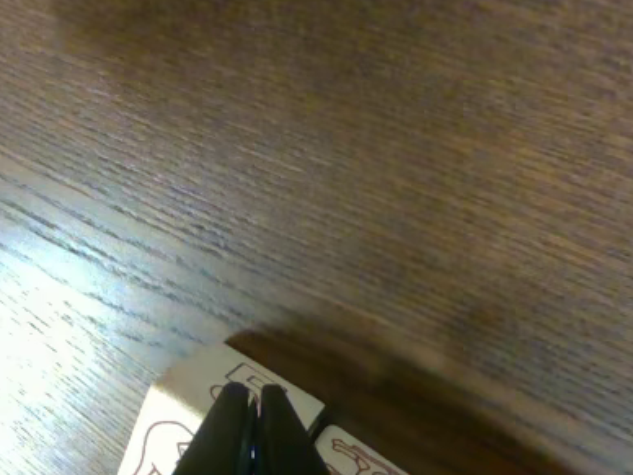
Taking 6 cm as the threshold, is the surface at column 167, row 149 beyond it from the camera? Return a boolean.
True
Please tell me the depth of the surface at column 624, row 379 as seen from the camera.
Roughly 10.8 cm
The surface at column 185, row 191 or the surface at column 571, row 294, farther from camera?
The surface at column 185, row 191
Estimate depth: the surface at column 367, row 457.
Roughly 11.9 cm
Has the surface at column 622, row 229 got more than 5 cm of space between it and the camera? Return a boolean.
True
